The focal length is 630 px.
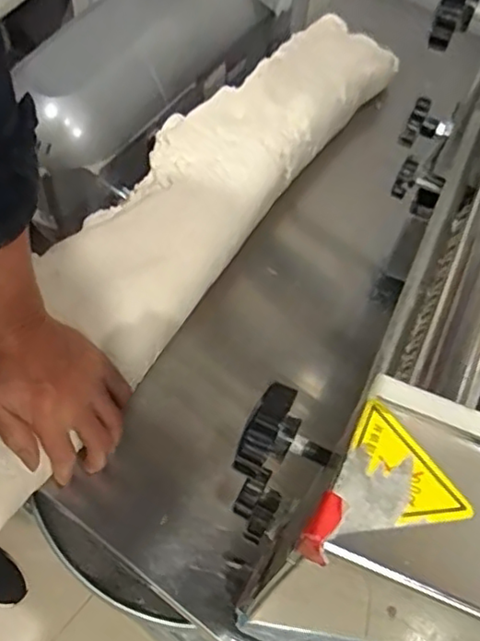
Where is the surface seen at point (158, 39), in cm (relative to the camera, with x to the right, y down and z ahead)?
(-12.3, -38.4, 99.0)

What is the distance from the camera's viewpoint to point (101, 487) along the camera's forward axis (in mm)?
577

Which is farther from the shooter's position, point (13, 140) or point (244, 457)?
point (13, 140)

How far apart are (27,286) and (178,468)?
212 mm

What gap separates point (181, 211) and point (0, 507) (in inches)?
13.29

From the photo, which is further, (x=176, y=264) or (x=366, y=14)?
(x=366, y=14)

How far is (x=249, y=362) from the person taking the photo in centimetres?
166.9

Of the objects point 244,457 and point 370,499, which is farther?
point 244,457

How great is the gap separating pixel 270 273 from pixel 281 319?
0.118 meters

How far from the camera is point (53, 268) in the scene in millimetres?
622

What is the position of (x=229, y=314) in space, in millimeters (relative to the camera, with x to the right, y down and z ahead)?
(-33, -6, 1725)

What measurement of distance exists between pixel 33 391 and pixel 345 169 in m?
0.876

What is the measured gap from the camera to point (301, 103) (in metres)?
0.757

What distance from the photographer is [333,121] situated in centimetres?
79.2

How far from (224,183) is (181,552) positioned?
0.373 meters

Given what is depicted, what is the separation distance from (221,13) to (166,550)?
2.699ft

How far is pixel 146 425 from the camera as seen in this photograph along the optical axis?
1.912ft

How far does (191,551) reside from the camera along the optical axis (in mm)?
538

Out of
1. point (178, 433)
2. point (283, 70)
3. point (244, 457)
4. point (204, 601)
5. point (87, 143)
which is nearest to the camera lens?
point (244, 457)

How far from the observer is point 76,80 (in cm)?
92.0

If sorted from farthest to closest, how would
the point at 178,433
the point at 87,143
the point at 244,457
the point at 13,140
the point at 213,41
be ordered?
the point at 213,41
the point at 87,143
the point at 178,433
the point at 13,140
the point at 244,457

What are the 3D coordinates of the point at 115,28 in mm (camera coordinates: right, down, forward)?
(-177, -386, 951)

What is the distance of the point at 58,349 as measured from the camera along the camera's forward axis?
1.757 feet
